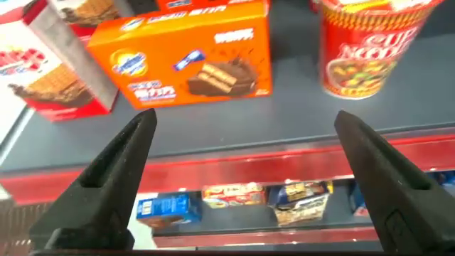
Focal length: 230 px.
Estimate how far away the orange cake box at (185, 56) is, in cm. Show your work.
Actual size ≈ 16.3 cm
Edge pixels: (101, 66), (268, 47)
Size in the image = √((268 − 101)² + (66 − 47)²) = 168 px
Depth = focal length × actual size / size in the image = 230 × 16.3 / 168 = 22.3 cm
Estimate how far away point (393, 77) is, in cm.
24.2
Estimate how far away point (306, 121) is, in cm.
23.2
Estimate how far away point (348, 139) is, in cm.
11.2
